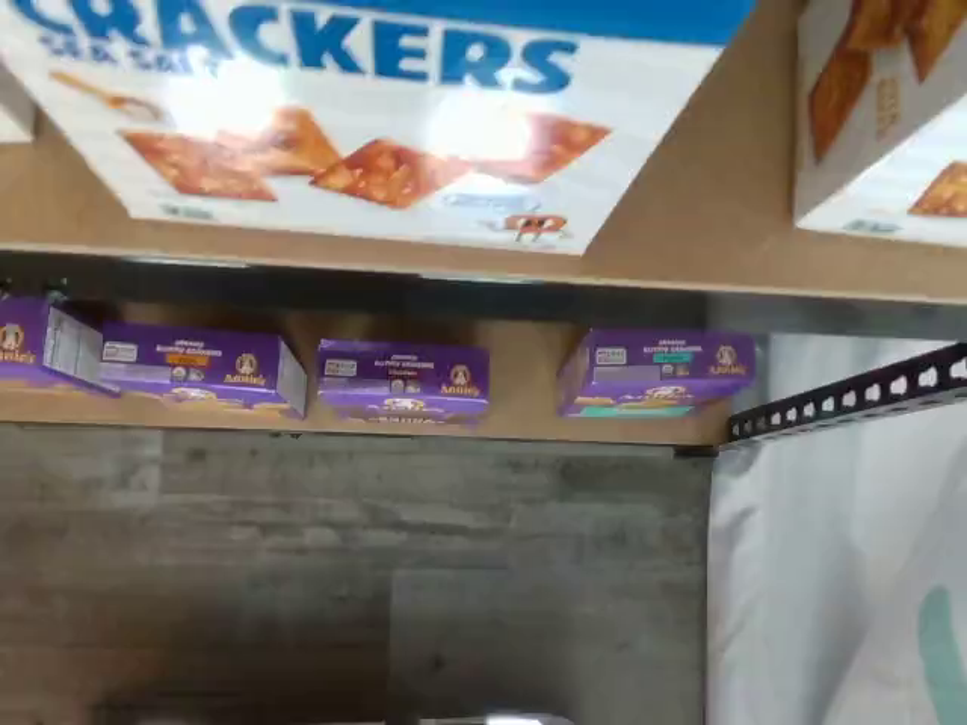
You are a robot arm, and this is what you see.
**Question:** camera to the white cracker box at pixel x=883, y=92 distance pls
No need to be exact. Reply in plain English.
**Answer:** It's 24 cm away.

